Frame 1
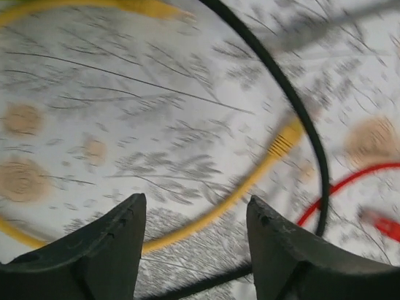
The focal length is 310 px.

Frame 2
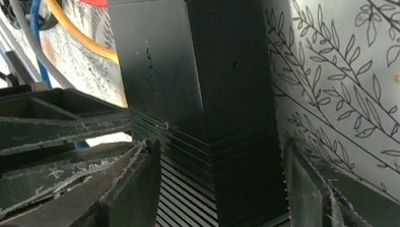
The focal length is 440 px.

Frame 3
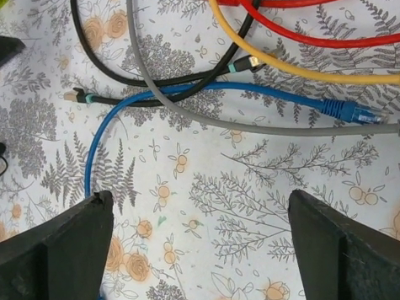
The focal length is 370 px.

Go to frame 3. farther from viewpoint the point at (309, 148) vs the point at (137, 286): The point at (137, 286).
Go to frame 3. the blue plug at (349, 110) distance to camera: 24.9 centimeters.
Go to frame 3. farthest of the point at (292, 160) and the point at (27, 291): The point at (292, 160).
